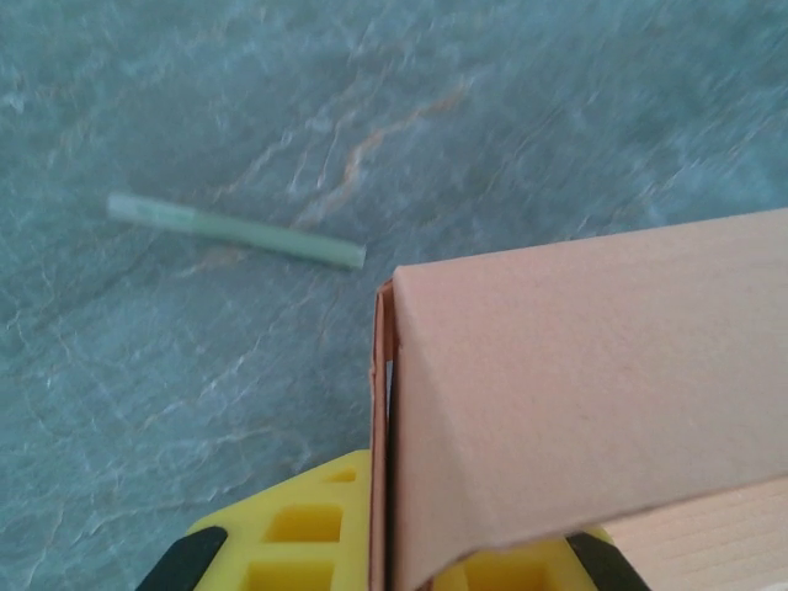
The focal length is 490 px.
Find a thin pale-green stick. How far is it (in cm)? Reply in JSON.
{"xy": [129, 208], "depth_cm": 22.9}
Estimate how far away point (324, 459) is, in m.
0.221
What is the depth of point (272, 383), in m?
0.224
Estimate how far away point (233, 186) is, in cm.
23.6
